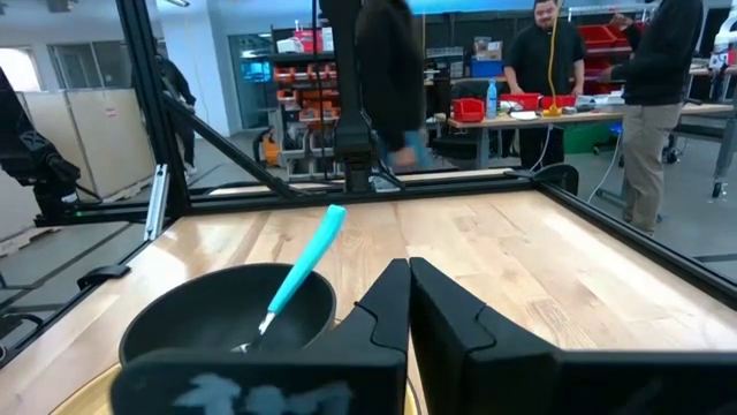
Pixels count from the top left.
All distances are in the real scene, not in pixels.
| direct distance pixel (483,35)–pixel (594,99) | 1.96 meters |
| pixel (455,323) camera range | 0.07 meters |
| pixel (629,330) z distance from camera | 0.35 meters |
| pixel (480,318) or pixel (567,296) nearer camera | pixel (480,318) |
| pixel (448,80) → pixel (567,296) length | 2.55 meters |
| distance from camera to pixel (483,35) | 4.15 meters |
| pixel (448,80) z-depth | 2.71 meters |
